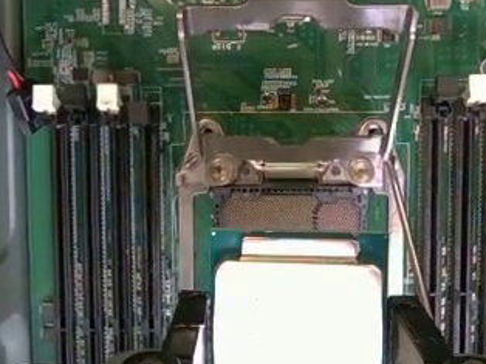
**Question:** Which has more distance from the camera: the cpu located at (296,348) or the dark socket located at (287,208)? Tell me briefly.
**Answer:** The dark socket is further.

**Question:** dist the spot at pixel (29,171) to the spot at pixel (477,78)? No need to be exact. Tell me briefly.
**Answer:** It's about 15 cm.

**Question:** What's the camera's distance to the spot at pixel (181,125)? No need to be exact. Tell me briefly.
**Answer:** Depth: 21 cm.

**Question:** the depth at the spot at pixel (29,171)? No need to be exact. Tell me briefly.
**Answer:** It's 21 cm away.

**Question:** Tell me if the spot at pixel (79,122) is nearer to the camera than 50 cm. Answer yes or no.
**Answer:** Yes

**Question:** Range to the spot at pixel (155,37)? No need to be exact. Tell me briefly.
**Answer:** Close to 20 cm.

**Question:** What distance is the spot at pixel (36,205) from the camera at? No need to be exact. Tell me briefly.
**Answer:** I'd say 21 cm.

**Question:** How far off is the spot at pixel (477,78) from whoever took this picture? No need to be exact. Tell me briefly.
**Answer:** Somewhere near 18 cm.

